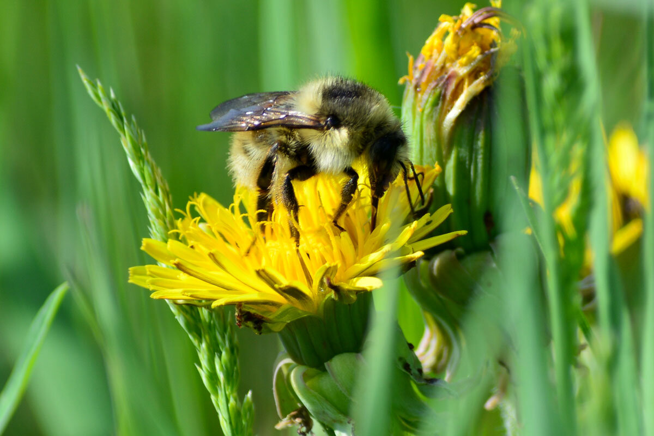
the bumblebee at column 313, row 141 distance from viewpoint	3.5 inches
